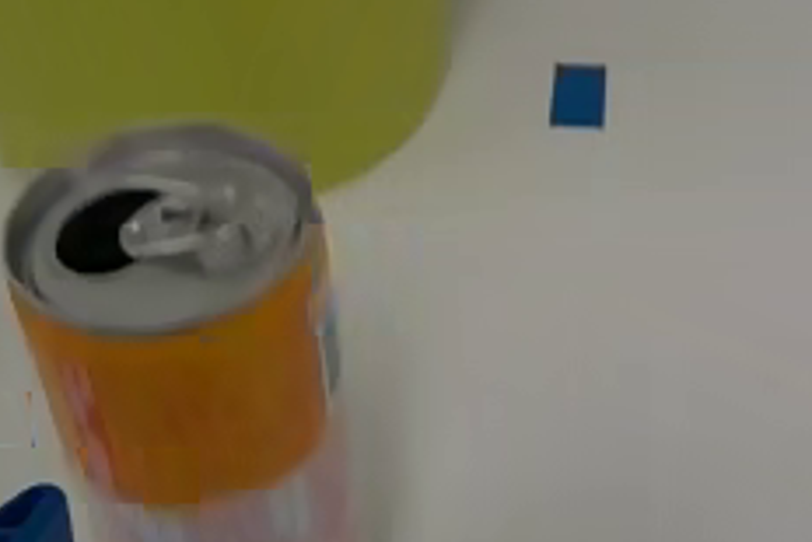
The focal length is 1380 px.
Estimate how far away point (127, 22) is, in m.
0.38
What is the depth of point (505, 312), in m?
0.40
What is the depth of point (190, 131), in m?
0.25
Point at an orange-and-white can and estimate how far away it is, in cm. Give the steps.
Position in the image: (180, 326)
Endpoints: (82, 476), (338, 391)
Size in the image = √((338 − 82)² + (476 − 391)²) = 270 px
True size ≈ 4.5 cm
Depth = focal length × true size ÷ size in the image = 1380 × 4.5 ÷ 270 = 23.0 cm
